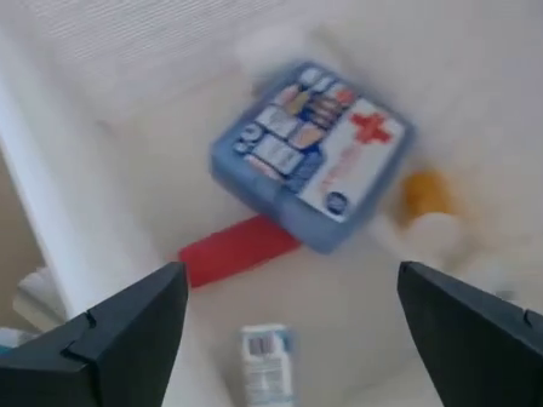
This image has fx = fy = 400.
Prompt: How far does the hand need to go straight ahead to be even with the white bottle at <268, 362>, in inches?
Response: 5.8 in

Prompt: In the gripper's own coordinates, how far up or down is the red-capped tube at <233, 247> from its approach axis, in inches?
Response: down: 3.6 in

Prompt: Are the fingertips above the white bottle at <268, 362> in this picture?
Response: yes

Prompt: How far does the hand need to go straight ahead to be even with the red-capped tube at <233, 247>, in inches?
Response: 8.9 in

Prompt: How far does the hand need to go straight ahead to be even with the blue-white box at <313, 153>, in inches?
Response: 9.4 in

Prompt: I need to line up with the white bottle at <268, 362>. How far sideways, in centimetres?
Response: left: 1.0 cm

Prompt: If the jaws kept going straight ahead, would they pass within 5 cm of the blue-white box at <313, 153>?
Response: yes

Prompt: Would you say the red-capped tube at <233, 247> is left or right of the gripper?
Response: left

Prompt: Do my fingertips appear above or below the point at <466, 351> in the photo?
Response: above

